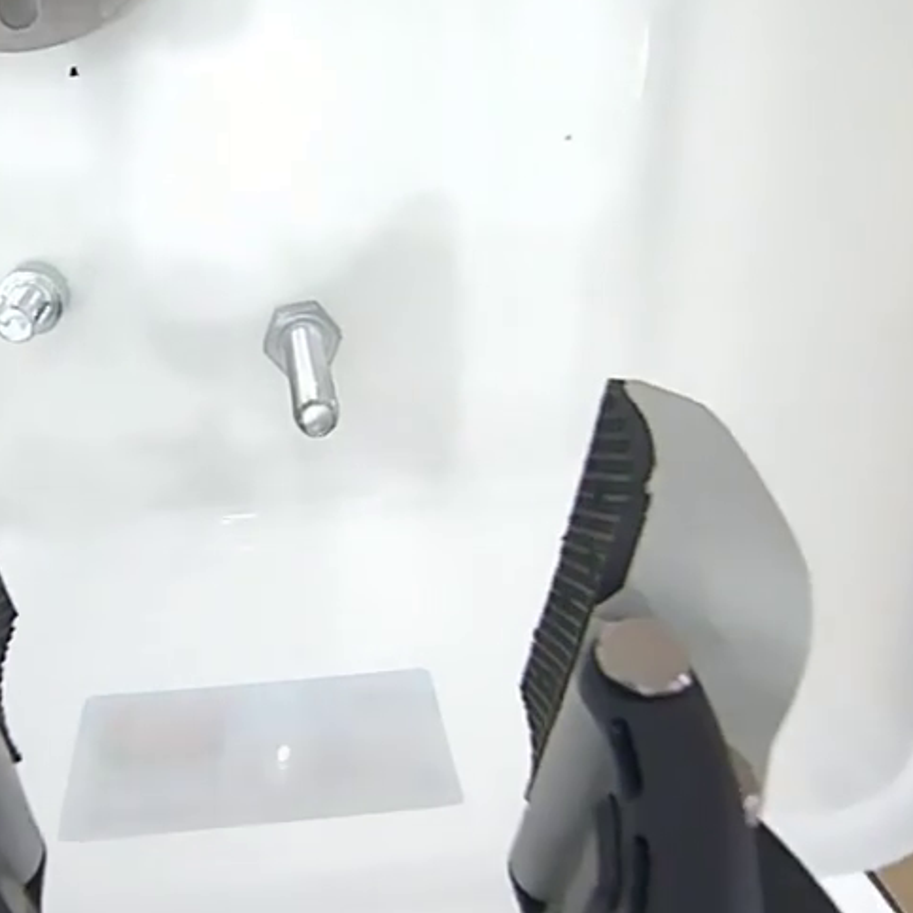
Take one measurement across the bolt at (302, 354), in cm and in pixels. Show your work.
Actual span ≈ 2.7 cm
Endpoints: (302, 301), (302, 433)
Span in the image = 433 - 301 = 132 px
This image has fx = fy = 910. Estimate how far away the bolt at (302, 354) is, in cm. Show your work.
Distance from the camera = focal length * actual span / span in the image = 910 * 2.7 / 132 = 18.6 cm
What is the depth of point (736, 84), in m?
0.171
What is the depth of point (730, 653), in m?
0.090
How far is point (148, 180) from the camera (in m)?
0.168
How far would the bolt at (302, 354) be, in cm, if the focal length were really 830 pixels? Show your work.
Distance from the camera = focal length * actual span / span in the image = 830 * 2.7 / 132 = 17.0 cm
